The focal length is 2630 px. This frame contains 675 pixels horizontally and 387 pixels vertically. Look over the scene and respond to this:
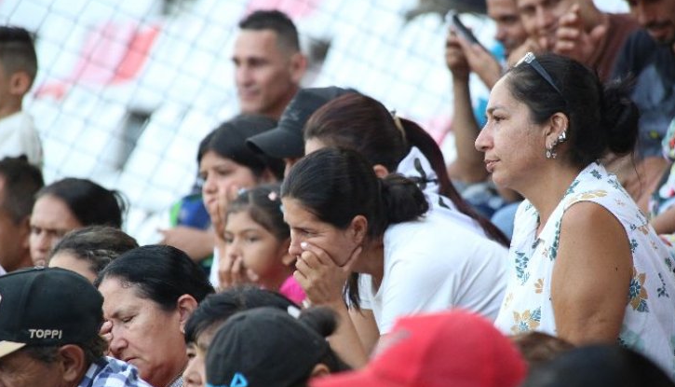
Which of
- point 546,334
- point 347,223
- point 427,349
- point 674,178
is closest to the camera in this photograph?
point 427,349

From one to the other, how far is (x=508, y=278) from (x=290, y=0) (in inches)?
314

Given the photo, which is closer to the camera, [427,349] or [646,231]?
[427,349]

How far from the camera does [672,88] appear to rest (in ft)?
31.7

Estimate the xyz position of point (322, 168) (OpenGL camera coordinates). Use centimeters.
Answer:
(-4, 7, -752)

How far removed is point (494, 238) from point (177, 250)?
4.18 ft

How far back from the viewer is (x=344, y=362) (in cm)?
541

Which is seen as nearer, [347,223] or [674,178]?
[347,223]

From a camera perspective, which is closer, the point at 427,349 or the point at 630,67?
the point at 427,349

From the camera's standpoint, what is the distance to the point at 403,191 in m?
7.86

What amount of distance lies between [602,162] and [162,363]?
1.36m

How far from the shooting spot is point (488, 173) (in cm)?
1146

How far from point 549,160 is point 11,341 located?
1542 mm

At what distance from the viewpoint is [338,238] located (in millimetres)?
7605

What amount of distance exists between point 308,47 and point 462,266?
664cm

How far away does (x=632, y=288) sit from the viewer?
257 inches

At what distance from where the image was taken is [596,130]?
7000 millimetres

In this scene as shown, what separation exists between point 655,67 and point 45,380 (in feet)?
12.8

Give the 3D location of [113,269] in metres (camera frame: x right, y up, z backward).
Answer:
(-0.64, -0.22, -7.55)

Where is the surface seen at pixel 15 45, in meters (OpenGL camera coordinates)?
(-1.60, 0.74, -13.08)

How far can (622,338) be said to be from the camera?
6.54 m

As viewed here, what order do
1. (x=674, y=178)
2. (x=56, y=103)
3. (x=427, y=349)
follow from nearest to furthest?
(x=427, y=349)
(x=674, y=178)
(x=56, y=103)

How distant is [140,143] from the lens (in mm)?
15140
